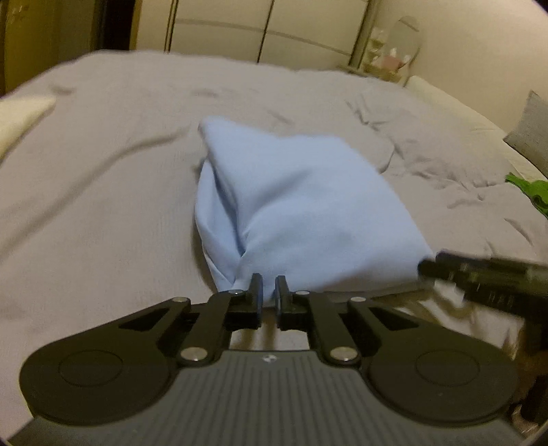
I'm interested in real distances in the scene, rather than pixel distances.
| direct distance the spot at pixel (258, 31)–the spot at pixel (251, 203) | 74.5 inches. |
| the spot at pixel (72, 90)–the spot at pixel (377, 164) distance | 27.7 inches. |
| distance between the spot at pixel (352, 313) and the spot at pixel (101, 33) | 108.5 inches. |
